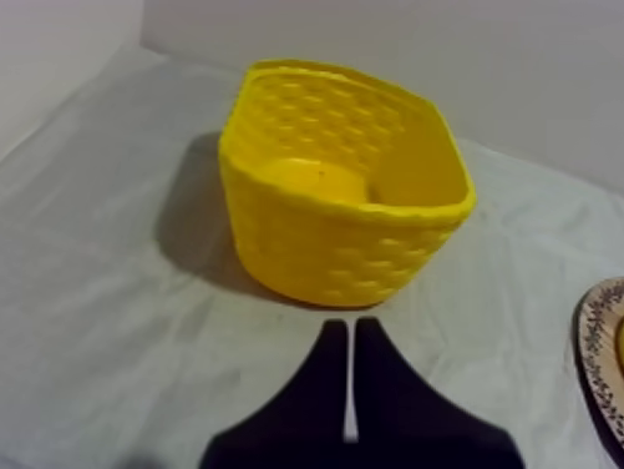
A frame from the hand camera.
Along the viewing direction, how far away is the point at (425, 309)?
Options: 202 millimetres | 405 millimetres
405 millimetres
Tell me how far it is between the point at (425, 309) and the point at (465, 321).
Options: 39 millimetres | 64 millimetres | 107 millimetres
39 millimetres
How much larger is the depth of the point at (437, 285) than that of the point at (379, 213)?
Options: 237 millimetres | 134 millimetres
134 millimetres
